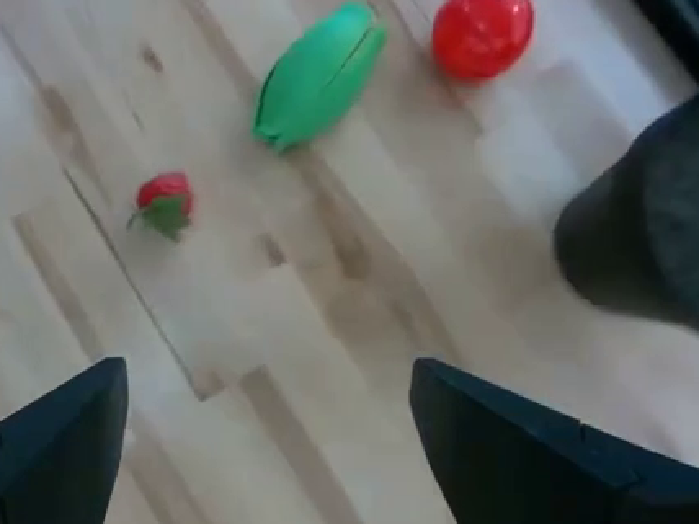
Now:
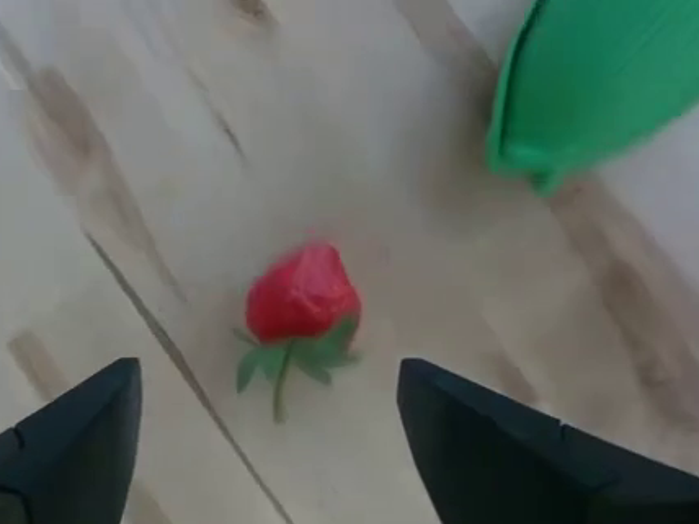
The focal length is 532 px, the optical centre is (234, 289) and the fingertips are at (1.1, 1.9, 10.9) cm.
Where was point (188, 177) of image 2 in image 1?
[116, 141]
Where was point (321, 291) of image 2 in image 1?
[169, 183]
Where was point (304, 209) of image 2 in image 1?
[172, 158]
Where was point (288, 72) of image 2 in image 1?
[169, 93]
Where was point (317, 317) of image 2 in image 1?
[166, 192]
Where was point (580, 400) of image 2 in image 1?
[304, 261]
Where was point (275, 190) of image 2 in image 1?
[158, 148]
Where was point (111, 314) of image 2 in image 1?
[70, 208]
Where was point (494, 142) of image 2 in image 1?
[253, 125]
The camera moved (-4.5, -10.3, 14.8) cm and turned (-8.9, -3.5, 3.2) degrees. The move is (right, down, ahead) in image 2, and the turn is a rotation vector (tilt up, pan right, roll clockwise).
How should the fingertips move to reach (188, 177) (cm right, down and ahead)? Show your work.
Same point in image 1: (116, 141)
Lens distortion: small
Corrected for the turn = (116, 141) rotated by (8.9, 3.5, -3.2) degrees = (133, 56)
Shift in y = 56 - 177 = -121 px
Pixels from centre = 56 - 289 = -233 px
Depth = (focal length * move down - pixels from centre * move ahead) / shift = (532 * (-10.3) - (-233) * 14.8) / (-121) = (-5479.6 - (-3448.4)) / (-121) = -2031.2 / (-121) = 16.8 cm
Right of the camera = (x - centre x) * depth / focal length = (188 - 234) * 16.8 / 532 = -1.5 cm
Down from the camera = (y - centre y) * depth / focal length = (177 - 289) * 16.8 / 532 = -3.5 cm
Offset = (right, down, depth) - fingertips = (-1.5, -3.5, 16.8) - (1.1, 1.9, 10.9) = (-2.6, -5.4, 5.9) cm
Between the fingers? no
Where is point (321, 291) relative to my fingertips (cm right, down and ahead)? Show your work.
Same point in image 1: (169, 183)
Lens distortion: small
Corrected for the turn = (169, 183) rotated by (8.9, 3.5, -3.2) degrees = (191, 98)
Shift in y = 98 - 291 = -193 px
Pixels from centre = 98 - 289 = -191 px
Depth = (focal length * move down - pixels from centre * move ahead) / shift = (532 * (-10.3) - (-191) * 14.8) / (-193) = (-5479.6 - (-2826.8)) / (-193) = -2652.8 / (-193) = 13.7 cm
Right of the camera = (x - centre x) * depth / focal length = (321 - 234) * 13.7 / 532 = 2.2 cm
Down from the camera = (y - centre y) * depth / focal length = (291 - 289) * 13.7 / 532 = 0.1 cm
Offset = (right, down, depth) - fingertips = (2.2, 0.1, 13.7) - (1.1, 1.9, 10.9) = (1.1, -1.8, 2.8) cm
Between the fingers? no
